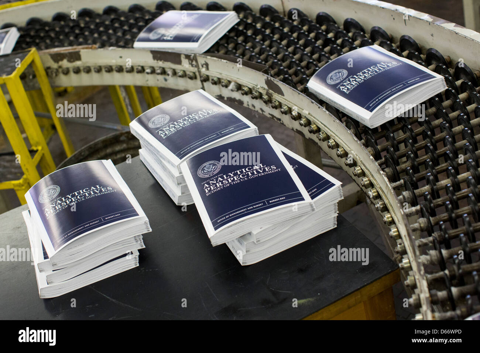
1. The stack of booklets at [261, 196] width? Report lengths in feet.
About 0.9 feet.
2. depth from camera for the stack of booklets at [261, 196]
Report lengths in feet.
About 5.0 feet.
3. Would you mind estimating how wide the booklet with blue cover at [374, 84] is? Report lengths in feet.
About 0.6 feet.
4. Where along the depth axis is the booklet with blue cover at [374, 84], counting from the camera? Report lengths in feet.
About 5.7 feet.
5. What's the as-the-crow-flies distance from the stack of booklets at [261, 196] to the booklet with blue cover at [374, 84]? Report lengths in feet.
About 1.4 feet.
